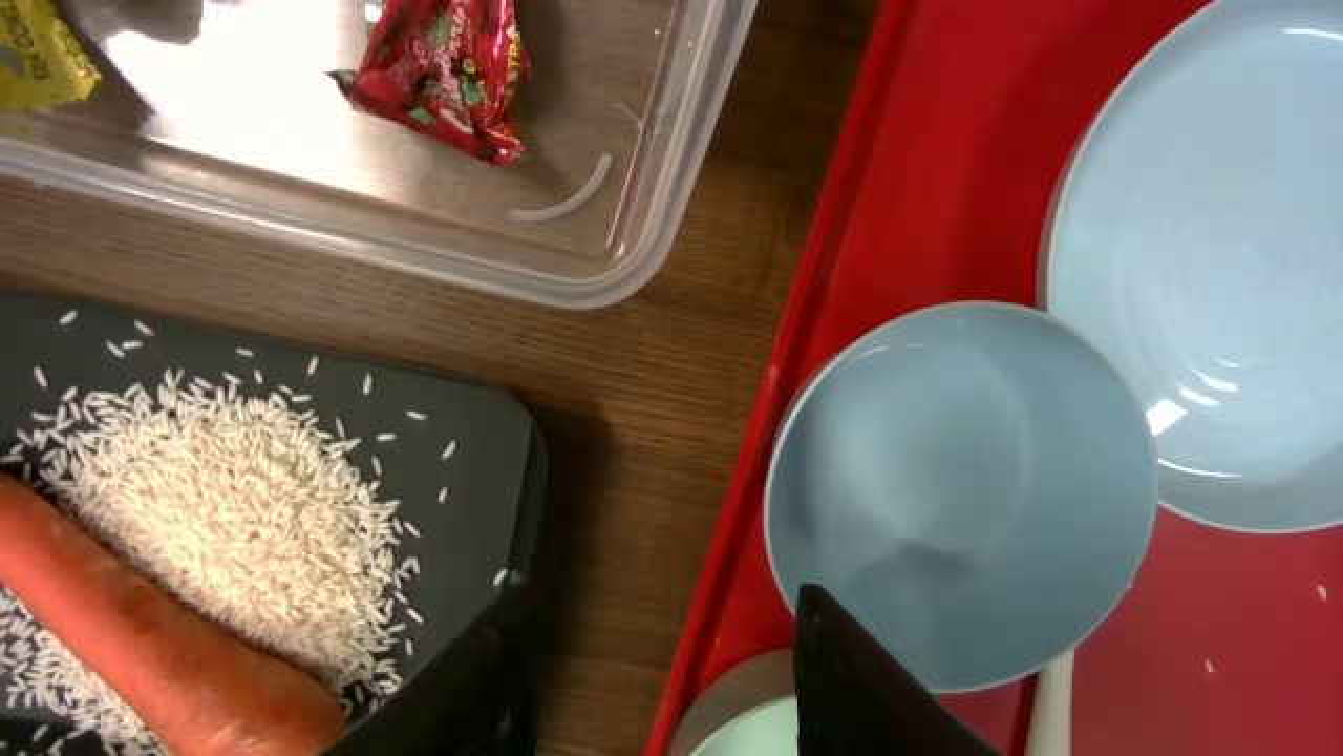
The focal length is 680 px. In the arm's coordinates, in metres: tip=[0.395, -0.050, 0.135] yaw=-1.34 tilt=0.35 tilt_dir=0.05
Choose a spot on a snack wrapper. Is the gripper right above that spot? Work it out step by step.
Snack wrapper: at (445, 66)
Where the gripper would land: (642, 428)
Gap right in the image ≈ -0.055 m
Gap up in the image ≈ 0.108 m
Image right, in the arm's axes = (cos(yaw), sin(yaw)) = (cos(-1.34), sin(-1.34)) = (0.229, -0.973)
Image up, in the arm's axes = (-sin(yaw), cos(yaw)) = (0.973, 0.229)
Move = gap right × image right + gap up × image up = -0.055 × (0.229, -0.973) + 0.108 × (0.973, 0.229) = (0.092, 0.078) m
Goal = tip + move = (0.395, -0.050) + (0.092, 0.078) = (0.487, 0.028) m
Distance to move = √(0.092² + 0.078²) = 0.121 m
Lined up (within 0.02 m)? 0.121 ≥ 0.02, so no
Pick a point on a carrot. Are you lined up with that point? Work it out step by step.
Carrot: at (221, 700)
Where the gripper would land: (642, 428)
Gap right in the image ≈ -0.132 m
Gap up in the image ≈ -0.080 m
Image right, in the arm's axes = (cos(yaw), sin(yaw)) = (cos(-1.34), sin(-1.34)) = (0.229, -0.973)
Image up, in the arm's axes = (-sin(yaw), cos(yaw)) = (0.973, 0.229)
Move = gap right × image right + gap up × image up = -0.132 × (0.229, -0.973) + (-0.080) × (0.973, 0.229) = (-0.108, 0.110) m
Goal = tip + move = (0.395, -0.050) + (-0.108, 0.110) = (0.287, 0.060) m
Distance to move = √((-0.108)² + 0.110²) = 0.154 m
Lined up (within 0.02 m)? 0.154 ≥ 0.02, so no
